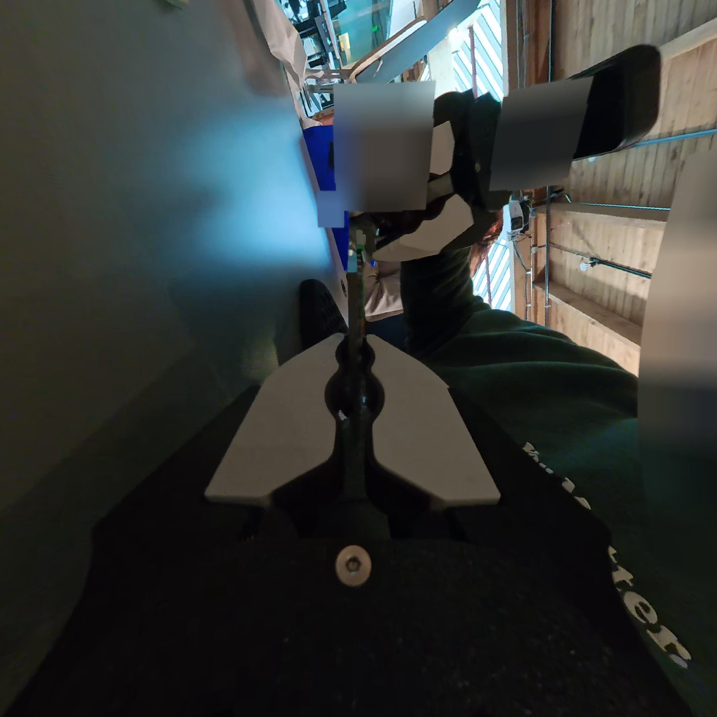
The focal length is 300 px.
From the camera's point of view, is the spot at pixel (249,27) or the spot at pixel (623,255) farther away?
A. the spot at pixel (249,27)
B. the spot at pixel (623,255)
=> B.
depth of the spot at pixel (555,320)
A. 188.0 inches
B. 380.5 inches
=> A.
Compared with the spot at pixel (542,331), is the spot at pixel (671,81) farther from the camera?
A. Yes
B. No
=> A.
Checking: how far is the spot at pixel (33,232) from my camera right now?
A. 4.8 inches
B. 3.3 inches
=> B.
Judging from the image, how far is the spot at pixel (671,81) from the spot at pixel (542,331)?
A. 151.8 inches
B. 217.0 inches
=> A.
